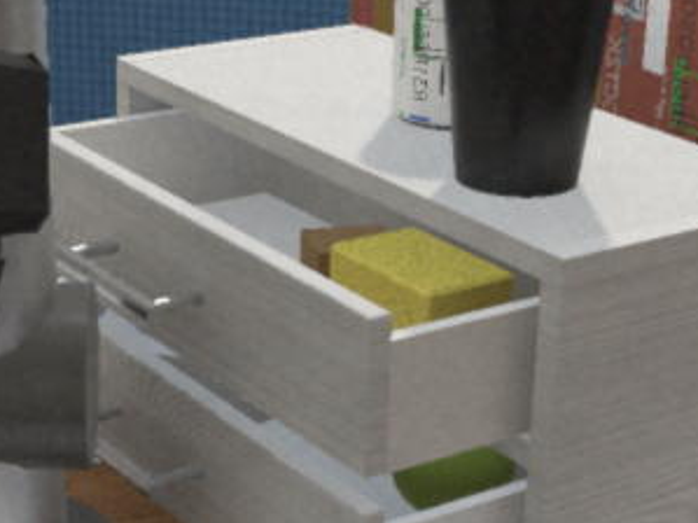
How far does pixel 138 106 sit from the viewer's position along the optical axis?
1140mm

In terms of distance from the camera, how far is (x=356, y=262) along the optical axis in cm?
97.0

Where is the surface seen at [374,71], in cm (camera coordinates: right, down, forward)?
(1.5, -11.3, 112.3)

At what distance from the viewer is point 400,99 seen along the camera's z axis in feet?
3.331

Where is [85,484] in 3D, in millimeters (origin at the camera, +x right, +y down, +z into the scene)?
(-148, 125, 1049)

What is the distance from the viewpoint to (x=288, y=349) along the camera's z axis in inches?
33.77

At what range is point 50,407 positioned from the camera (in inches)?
33.26

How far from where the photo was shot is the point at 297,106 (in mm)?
1047

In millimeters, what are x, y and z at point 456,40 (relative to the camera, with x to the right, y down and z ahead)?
(50, -104, 891)

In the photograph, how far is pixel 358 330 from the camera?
80.7 cm

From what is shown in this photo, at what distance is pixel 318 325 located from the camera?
0.833 metres

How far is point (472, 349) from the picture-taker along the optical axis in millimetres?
841
